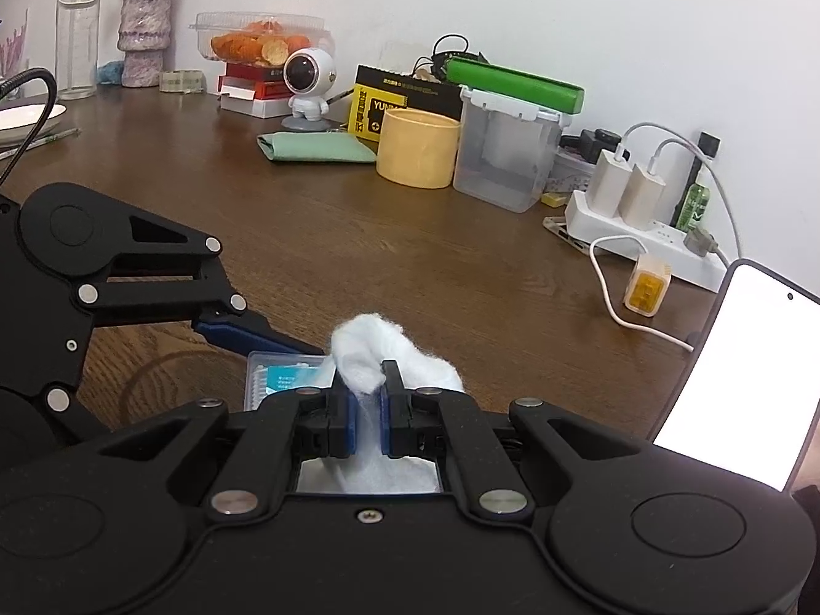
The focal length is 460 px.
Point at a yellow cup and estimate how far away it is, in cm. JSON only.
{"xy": [416, 149], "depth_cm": 52.5}
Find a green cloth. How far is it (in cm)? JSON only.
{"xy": [283, 146], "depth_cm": 56.0}
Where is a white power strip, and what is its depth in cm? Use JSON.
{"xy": [662, 240], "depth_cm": 41.5}
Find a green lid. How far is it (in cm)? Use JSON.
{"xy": [560, 96], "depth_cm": 44.6}
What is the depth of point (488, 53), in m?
0.64
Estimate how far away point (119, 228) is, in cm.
16.9
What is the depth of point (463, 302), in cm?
33.2
